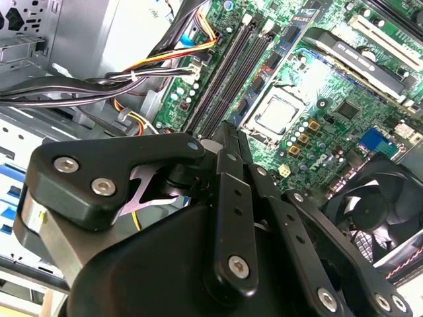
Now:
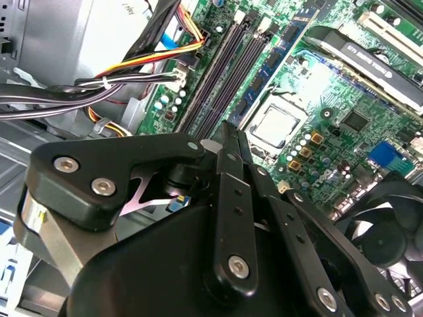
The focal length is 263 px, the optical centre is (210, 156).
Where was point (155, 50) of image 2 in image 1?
[175, 48]
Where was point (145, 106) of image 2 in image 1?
[161, 98]
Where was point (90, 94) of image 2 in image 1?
[119, 86]
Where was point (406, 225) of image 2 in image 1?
[388, 197]
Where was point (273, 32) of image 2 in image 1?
[275, 32]
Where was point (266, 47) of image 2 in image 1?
[269, 46]
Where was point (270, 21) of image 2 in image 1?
[273, 23]
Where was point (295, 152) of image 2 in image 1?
[294, 138]
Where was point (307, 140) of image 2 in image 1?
[304, 128]
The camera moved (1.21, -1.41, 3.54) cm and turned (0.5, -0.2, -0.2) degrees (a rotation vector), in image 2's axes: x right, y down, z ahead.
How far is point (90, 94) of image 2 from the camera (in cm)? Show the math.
Same point in image 1: (119, 86)
Lens distortion: small
With the camera's turn undone = (119, 86) rotated by (-0.5, 0.2, 0.2) degrees = (120, 88)
Shift in x = 120 - 90 = 30 px
Pixels from centre = 120 - 210 = -90 px
Depth = (focal length * move right - pixels from centre * move ahead) / shift = (263 * 1.21 - (-90) * 3.54) / 30 = (318.23 - (-318.6)) / 30 = 636.83 / 30 = 21.2 cm
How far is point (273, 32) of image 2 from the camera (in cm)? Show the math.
Same point in image 1: (275, 32)
Lens distortion: small
With the camera's turn undone = (275, 32) rotated by (-0.5, 0.2, 0.2) degrees = (276, 35)
Shift in x = 276 - 273 = 3 px, too small to triangulate
Estimated depth ~ 22.1 cm
